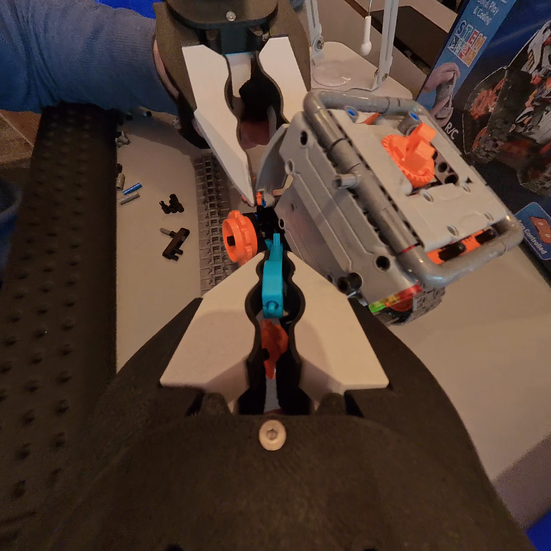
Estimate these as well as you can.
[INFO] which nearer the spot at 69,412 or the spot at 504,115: spot at 69,412
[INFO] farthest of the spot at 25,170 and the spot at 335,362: spot at 25,170
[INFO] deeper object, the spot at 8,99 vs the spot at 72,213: spot at 8,99
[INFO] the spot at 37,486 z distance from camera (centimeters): 15.4
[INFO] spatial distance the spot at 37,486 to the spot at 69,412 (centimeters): 4.2
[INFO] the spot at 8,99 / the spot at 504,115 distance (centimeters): 57.9
